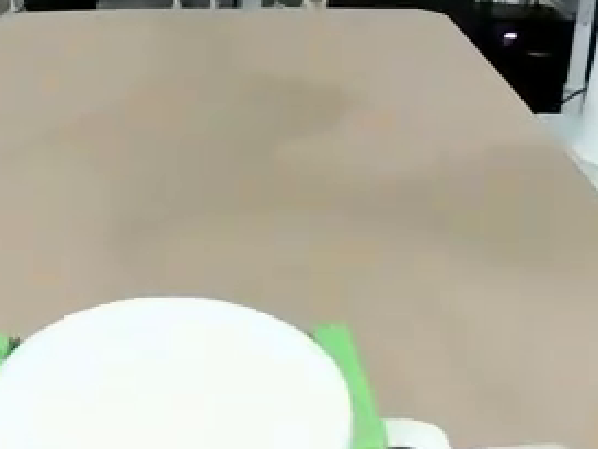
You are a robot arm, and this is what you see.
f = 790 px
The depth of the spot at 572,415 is 0.36 meters.
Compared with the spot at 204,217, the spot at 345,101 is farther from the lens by 0.20 meters.
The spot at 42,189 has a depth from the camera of 0.54 meters.
